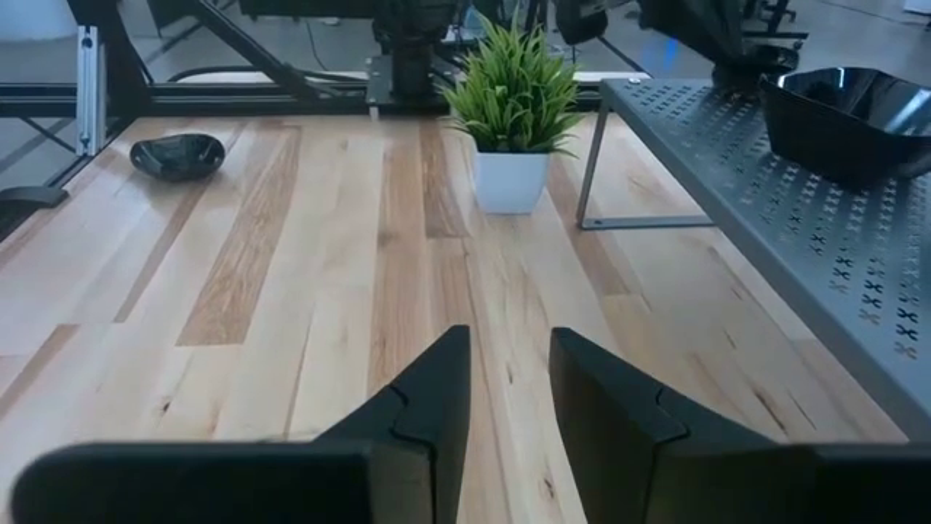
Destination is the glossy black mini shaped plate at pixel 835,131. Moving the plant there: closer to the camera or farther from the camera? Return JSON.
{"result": "closer"}
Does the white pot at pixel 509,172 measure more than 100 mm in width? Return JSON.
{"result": false}
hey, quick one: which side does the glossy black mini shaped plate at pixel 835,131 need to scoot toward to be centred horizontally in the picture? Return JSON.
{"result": "left"}
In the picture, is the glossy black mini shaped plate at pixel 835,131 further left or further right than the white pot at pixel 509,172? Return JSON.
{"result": "right"}
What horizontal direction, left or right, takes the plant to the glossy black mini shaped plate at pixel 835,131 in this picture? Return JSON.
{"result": "right"}
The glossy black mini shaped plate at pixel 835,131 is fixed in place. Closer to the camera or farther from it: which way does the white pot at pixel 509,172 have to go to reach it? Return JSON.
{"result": "closer"}
